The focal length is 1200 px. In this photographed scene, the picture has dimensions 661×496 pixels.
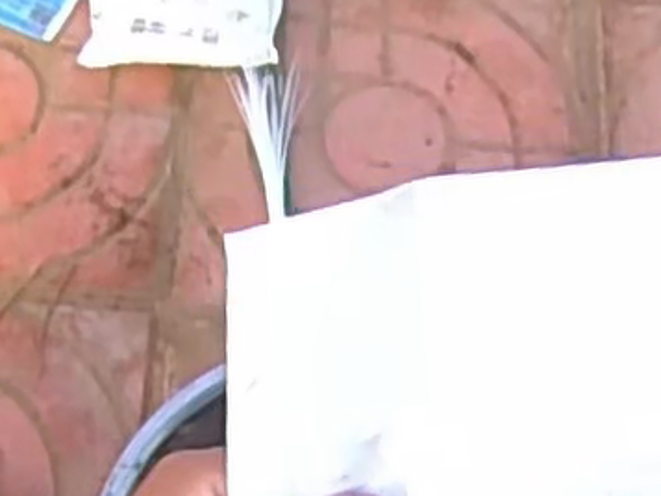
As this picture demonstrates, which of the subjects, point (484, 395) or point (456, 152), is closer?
point (484, 395)

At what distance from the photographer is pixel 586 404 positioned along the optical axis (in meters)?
0.328

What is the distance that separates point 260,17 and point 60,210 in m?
0.204

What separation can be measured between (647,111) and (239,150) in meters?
0.307

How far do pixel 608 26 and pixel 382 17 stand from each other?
175mm

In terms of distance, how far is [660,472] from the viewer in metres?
0.331

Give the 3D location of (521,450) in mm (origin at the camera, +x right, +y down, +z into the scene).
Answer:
(51, 55, 328)

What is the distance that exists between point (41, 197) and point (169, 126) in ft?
0.349

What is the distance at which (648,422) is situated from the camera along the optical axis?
1.081 ft

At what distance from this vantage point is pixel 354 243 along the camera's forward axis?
0.983 feet

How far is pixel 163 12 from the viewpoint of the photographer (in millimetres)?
876

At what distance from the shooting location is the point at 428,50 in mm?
918

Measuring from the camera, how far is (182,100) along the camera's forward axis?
2.891 ft

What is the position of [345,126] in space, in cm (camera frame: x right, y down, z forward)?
(1.1, -9.0, 88.6)

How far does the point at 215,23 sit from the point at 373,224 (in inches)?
23.68

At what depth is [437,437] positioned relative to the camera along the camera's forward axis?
12.69 inches

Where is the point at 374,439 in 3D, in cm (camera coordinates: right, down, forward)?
(1.2, 5.1, 31.8)

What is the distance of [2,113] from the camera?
864mm

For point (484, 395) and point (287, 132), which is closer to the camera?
point (484, 395)

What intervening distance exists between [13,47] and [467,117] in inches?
13.53
